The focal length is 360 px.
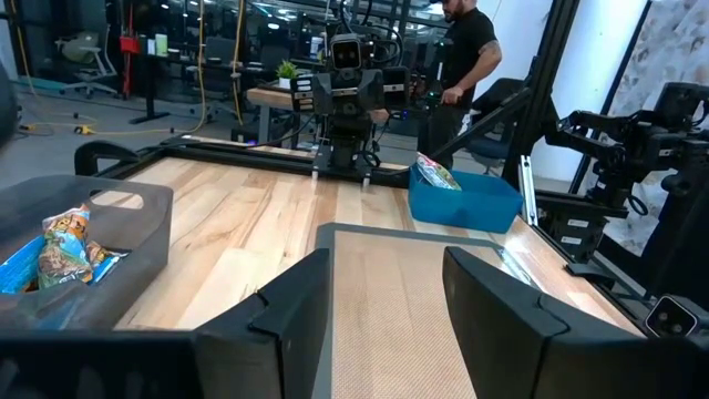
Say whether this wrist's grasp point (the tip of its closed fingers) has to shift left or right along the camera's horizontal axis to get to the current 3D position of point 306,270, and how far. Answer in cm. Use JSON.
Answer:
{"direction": "left", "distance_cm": 2.2}

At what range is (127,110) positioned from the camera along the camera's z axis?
403.7 cm

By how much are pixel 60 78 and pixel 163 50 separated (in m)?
1.32

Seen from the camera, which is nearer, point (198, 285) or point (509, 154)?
point (198, 285)

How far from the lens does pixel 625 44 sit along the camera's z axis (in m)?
2.52

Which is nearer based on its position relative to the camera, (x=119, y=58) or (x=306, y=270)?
(x=306, y=270)

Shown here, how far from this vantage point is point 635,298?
84.73 inches

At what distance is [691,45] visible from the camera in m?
2.05

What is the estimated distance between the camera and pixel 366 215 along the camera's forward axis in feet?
1.99

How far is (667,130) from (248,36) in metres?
3.91

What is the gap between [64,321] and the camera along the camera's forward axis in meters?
0.25

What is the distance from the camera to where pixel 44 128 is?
3129 millimetres

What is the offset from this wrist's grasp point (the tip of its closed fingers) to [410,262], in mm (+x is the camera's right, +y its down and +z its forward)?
(62, 61, 375)

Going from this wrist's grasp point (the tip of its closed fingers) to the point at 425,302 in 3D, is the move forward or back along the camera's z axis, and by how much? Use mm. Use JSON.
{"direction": "forward", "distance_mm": 296}

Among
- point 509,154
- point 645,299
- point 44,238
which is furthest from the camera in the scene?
point 645,299

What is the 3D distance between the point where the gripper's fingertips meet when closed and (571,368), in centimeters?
6.1

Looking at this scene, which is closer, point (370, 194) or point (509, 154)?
point (370, 194)

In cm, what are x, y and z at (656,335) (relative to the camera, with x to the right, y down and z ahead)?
(32.8, 14.5, 38.9)

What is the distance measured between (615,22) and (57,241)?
347.4cm

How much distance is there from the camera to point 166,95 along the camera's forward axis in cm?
419.2

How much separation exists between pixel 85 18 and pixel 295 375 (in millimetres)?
5209

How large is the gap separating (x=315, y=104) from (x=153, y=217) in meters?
0.29

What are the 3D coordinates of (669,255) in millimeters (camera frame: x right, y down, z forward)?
(1840, 309, 2088)

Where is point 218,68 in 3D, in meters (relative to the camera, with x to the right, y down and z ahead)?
(-1.503, -1.466, 3.881)

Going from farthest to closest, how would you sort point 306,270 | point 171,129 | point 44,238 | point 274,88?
point 171,129, point 274,88, point 44,238, point 306,270

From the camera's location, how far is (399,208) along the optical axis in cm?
65.7

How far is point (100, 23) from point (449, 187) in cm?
480.4
